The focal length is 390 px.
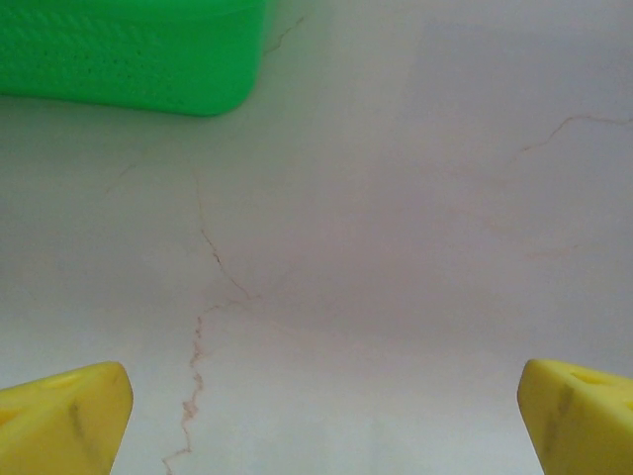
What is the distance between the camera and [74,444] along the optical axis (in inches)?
2.97

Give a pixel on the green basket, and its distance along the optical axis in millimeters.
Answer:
[128, 49], 178 millimeters

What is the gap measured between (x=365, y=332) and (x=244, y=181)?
108 millimetres

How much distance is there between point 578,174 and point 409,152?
0.350 feet

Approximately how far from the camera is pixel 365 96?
10.43 inches

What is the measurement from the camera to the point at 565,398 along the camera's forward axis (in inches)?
3.06

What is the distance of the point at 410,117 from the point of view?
0.844ft

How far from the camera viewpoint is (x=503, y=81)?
28.0cm

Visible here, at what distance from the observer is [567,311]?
196 millimetres

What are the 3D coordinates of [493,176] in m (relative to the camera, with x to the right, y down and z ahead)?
(0.107, -0.037, 0.236)

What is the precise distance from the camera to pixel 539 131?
258 mm

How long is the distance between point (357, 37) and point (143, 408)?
0.924ft

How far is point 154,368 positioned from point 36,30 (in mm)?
160

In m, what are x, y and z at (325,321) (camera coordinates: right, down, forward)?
(0.004, 0.041, 0.188)

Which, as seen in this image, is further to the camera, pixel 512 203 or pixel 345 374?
pixel 512 203

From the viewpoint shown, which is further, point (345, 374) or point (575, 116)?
point (575, 116)

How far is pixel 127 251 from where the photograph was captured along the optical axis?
0.654 feet
